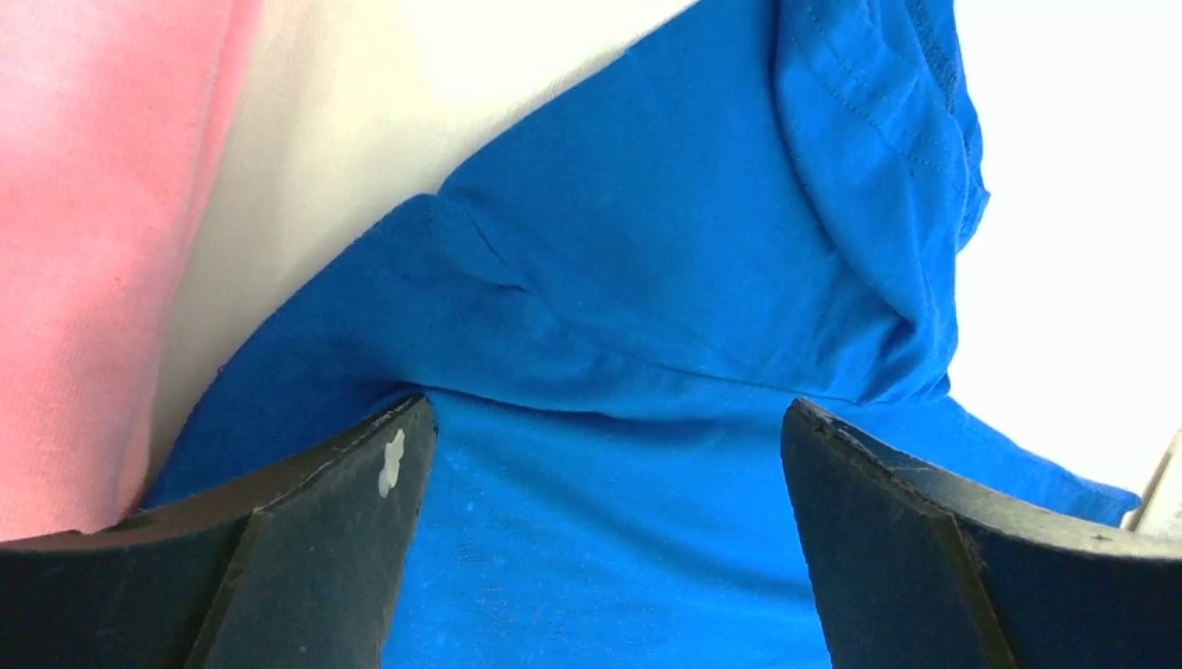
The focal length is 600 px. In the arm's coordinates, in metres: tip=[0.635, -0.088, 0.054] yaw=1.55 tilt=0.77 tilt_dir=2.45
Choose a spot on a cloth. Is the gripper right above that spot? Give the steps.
Cloth: at (671, 268)
Going straight down, the gripper lands at: (558, 383)
Error right in the image ≈ 0.035 m
Error up in the image ≈ 0.030 m
Image right, in the arm's axes = (cos(yaw), sin(yaw)) = (cos(1.55), sin(1.55)) = (0.021, 1.000)
Image up, in the arm's axes = (-sin(yaw), cos(yaw)) = (-1.000, 0.021)
Move = error right × image right + error up × image up = 0.035 × (0.021, 1.000) + 0.030 × (-1.000, 0.021) = (-0.029, 0.036) m
Goal = tip + move = (0.635, -0.088) + (-0.029, 0.036) = (0.606, -0.052) m
Distance to move = √((-0.029)² + 0.036²) = 0.046 m
Lined up (within 0.02 m)? 0.046 ≥ 0.02, so no
